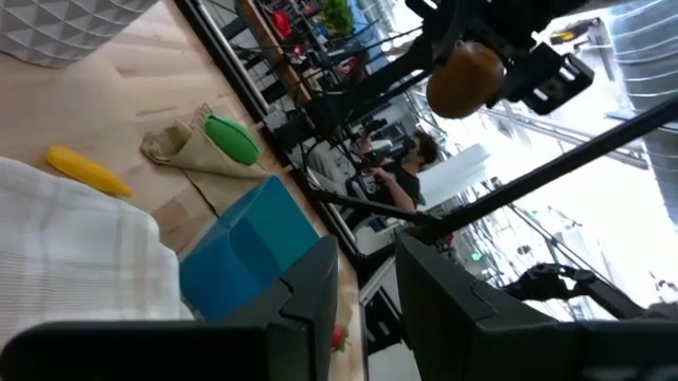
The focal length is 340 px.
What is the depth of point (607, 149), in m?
0.67
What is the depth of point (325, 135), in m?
0.74
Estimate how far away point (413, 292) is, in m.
0.09
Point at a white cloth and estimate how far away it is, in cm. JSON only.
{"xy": [90, 269], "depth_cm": 20.3}
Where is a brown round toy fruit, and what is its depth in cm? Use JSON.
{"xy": [464, 83], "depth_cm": 29.3}
